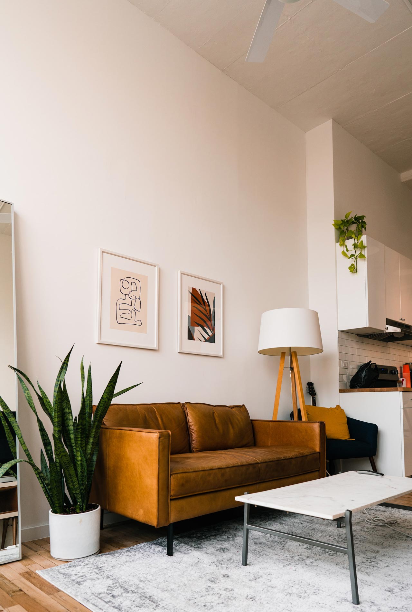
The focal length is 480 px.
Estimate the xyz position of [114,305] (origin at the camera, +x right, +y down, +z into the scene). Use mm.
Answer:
(-617, -5, 3234)

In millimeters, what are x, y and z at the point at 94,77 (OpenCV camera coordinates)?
(-774, -1583, 3312)

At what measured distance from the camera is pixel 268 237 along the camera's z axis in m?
4.66

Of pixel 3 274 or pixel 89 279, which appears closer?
pixel 3 274

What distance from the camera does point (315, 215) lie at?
518cm

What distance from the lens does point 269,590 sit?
192 centimetres

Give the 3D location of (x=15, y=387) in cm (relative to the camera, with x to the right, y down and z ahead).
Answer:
(-101, 43, 254)

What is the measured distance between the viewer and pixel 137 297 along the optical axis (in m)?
3.38

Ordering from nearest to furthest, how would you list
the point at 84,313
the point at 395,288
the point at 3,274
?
the point at 3,274
the point at 84,313
the point at 395,288

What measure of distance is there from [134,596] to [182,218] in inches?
105

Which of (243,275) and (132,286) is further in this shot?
(243,275)

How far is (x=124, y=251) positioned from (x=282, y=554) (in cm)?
211

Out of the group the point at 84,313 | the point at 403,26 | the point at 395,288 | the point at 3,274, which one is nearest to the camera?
the point at 3,274

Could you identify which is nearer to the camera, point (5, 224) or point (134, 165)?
point (5, 224)

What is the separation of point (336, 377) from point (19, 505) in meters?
3.27

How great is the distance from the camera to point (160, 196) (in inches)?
144

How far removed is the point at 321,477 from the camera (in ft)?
10.9

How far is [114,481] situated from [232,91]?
3603 millimetres

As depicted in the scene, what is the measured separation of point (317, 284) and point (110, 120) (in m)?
2.74

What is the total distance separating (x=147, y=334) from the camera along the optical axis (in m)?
3.40

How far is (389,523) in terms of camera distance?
2998mm

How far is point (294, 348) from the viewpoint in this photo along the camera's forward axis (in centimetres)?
423

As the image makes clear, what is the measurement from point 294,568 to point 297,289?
3149mm
